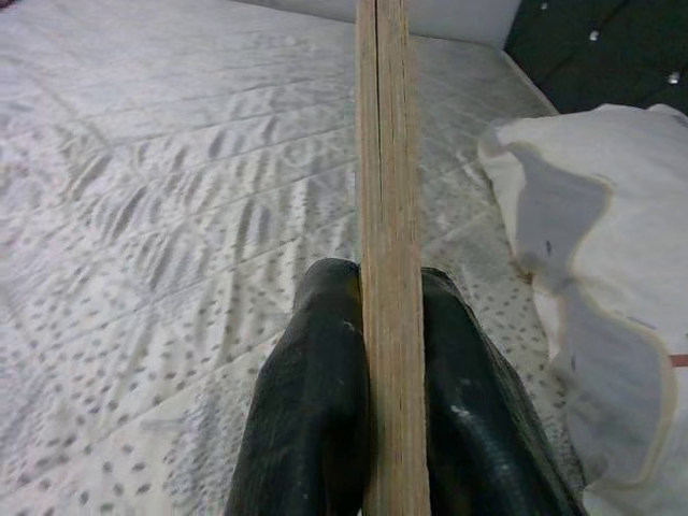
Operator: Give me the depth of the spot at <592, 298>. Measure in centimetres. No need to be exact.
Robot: 41
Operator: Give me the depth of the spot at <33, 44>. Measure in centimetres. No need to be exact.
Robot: 80
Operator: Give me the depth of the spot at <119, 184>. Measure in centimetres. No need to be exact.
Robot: 54
